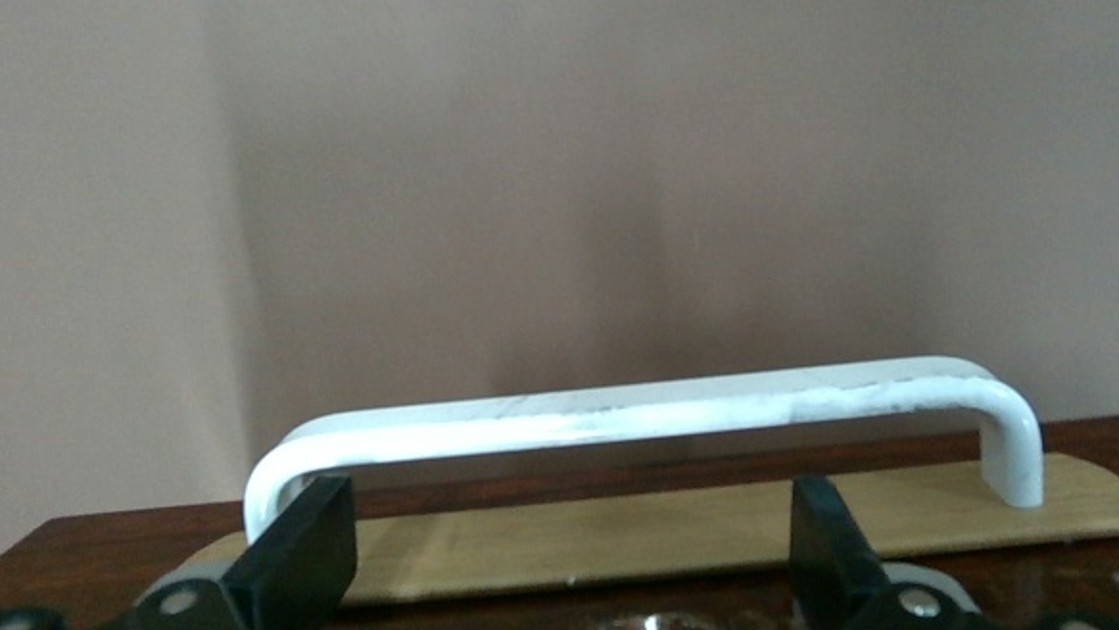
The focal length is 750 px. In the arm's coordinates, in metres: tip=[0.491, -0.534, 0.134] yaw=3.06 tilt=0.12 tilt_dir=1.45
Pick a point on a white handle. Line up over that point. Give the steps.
White handle: pixel (924, 383)
Spot straight below the gripper: (596, 313)
Error right in the picture ≈ 0.080 m
Error up in the picture ≈ 0.026 m (as if seen from straight overhead; perspective puts the point's pixel below the landing spot)
Picture right, in the arm's axes = (cos(yaw), sin(yaw)) = (cos(3.06), sin(3.06)) = (-0.997, 0.082)
Picture up, in the arm's axes = (-sin(yaw), cos(yaw)) = (-0.082, -0.997)
Move = error right × picture right + error up × picture up = 0.080 × (-0.997, 0.082) + 0.026 × (-0.082, -0.997) = (-0.082, -0.019) m
Goal = tip + move = (0.491, -0.534) + (-0.082, -0.019) = (0.409, -0.553) m
Length of the move = √((-0.082)² + (-0.019)²) = 0.084 m
Lined up before moving (within 0.02 m)? 0.084 ≥ 0.02, so no
